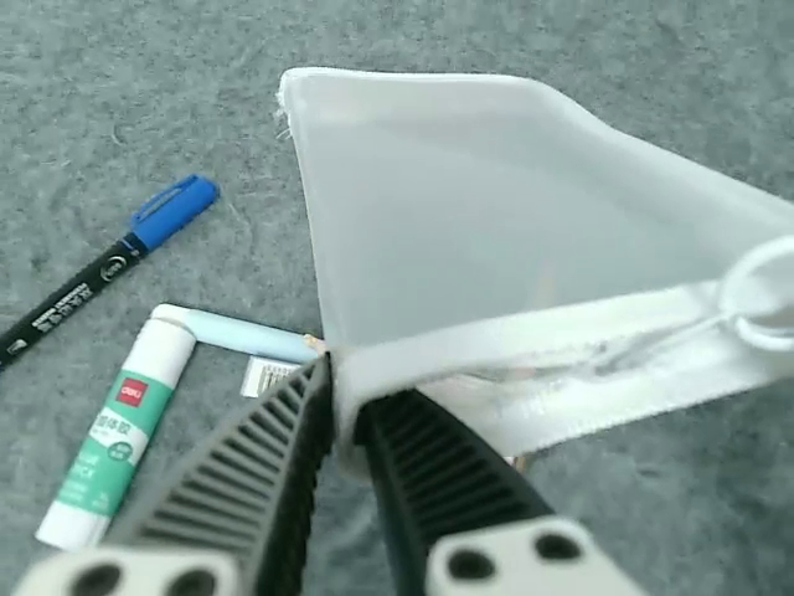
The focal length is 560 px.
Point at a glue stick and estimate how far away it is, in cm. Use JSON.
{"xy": [76, 522], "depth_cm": 20.3}
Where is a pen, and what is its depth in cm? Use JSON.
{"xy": [171, 207], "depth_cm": 25.8}
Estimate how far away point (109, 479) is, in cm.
21.0
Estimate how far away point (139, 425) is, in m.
0.220
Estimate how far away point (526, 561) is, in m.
0.070
